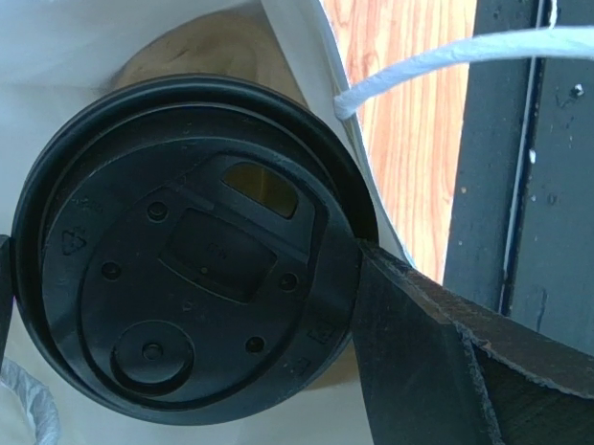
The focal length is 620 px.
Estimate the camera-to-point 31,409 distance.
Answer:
about 15.9 centimeters
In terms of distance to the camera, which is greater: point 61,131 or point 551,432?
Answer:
point 61,131
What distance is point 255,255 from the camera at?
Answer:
about 13.8 centimeters
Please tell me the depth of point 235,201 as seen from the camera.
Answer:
about 13.2 centimeters
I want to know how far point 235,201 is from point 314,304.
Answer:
about 3.1 centimeters
